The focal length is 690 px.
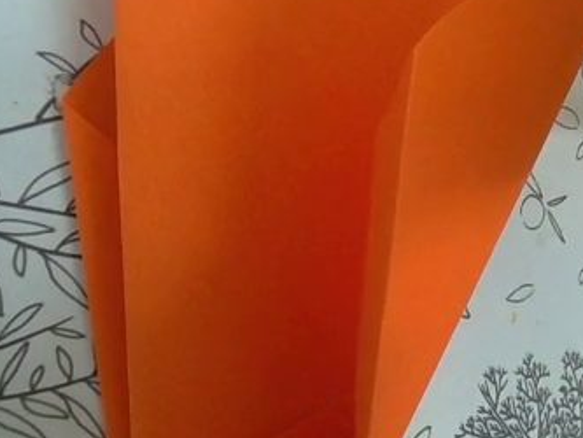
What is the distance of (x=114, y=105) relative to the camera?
3.20 inches

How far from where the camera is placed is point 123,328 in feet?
0.265

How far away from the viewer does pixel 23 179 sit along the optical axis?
76 millimetres

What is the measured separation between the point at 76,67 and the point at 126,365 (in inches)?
1.34

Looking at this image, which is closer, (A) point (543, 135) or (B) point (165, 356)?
(B) point (165, 356)

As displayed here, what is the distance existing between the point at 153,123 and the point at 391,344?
0.047 m

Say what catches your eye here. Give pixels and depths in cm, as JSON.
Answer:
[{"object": "folded orange paper", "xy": [266, 151], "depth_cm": 9.0}]

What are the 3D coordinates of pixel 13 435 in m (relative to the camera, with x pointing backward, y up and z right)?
(-0.073, -0.023, -0.029)

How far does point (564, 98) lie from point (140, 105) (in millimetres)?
78

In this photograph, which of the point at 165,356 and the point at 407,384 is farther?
the point at 407,384

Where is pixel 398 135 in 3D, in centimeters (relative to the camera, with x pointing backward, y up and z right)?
(-10.4, 1.2, 1.6)

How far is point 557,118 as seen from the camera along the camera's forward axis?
0.420 ft

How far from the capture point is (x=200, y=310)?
0.085 metres

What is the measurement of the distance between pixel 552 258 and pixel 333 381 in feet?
0.176

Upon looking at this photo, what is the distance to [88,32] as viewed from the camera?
80mm

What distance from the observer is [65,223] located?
0.078 metres

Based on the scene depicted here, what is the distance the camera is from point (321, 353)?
0.095 m
